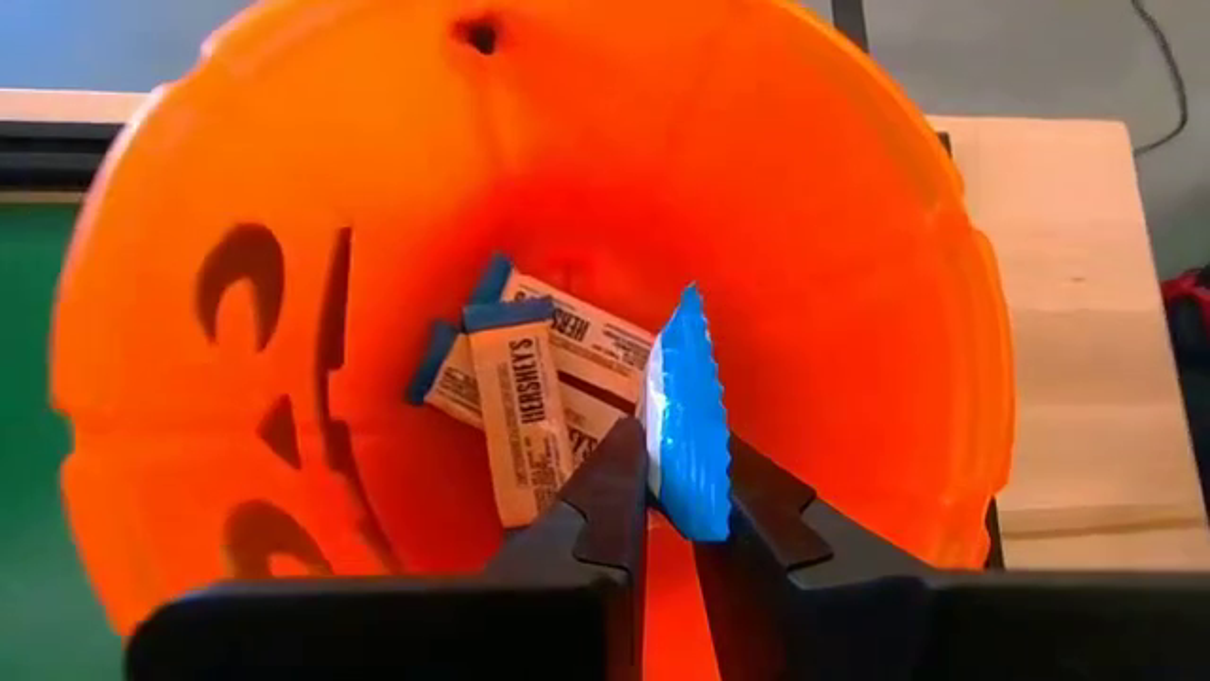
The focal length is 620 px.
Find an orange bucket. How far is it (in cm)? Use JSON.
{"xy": [662, 144], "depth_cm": 18.1}
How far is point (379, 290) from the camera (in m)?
0.204
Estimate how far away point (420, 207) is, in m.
0.195
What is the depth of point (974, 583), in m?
0.035
